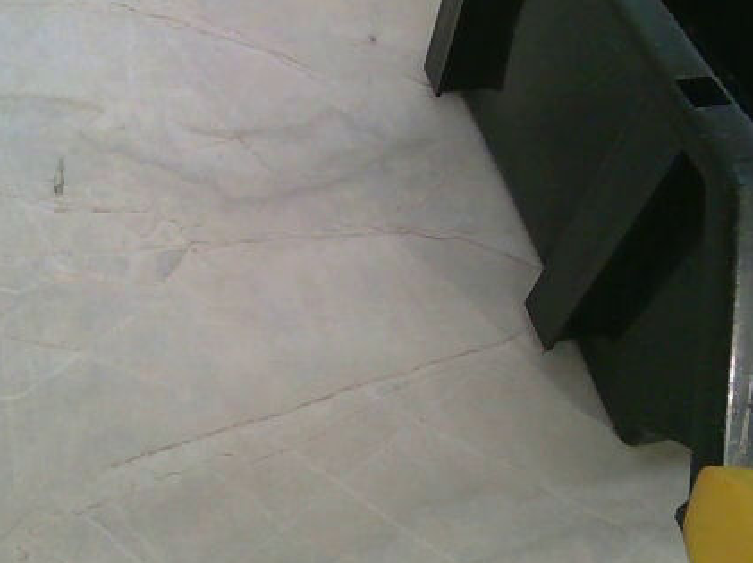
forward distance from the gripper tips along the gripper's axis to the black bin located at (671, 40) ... 55 mm
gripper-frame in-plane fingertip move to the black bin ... Right 58 mm / up 51 mm
